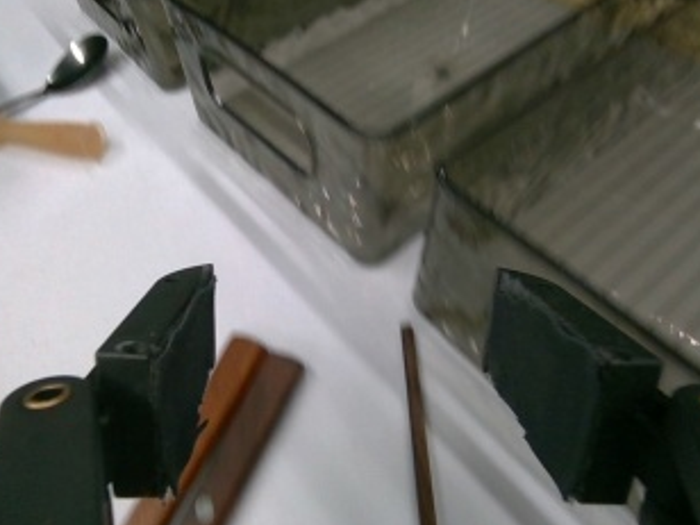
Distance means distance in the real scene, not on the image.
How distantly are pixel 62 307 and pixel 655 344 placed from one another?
0.720ft

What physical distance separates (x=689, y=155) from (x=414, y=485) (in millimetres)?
207

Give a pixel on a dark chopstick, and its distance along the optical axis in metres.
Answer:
(417,444), 0.177 metres

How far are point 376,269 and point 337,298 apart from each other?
23 millimetres

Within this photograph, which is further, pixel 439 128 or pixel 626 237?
pixel 626 237

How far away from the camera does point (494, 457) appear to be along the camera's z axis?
0.18 metres

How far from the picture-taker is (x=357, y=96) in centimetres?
28.9

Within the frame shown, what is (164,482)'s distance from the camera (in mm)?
70

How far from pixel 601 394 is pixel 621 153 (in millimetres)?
220

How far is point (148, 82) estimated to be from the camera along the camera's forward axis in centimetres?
30.5

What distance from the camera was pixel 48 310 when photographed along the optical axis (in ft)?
0.69

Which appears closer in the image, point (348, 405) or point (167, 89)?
point (348, 405)

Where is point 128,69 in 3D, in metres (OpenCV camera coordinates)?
(-0.147, -0.128, 0.314)

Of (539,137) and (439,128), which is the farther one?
(539,137)

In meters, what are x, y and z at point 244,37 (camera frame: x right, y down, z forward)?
(-0.065, -0.137, 0.296)

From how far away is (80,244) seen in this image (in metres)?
0.23

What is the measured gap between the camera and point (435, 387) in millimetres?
191

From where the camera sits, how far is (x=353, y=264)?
0.730 feet
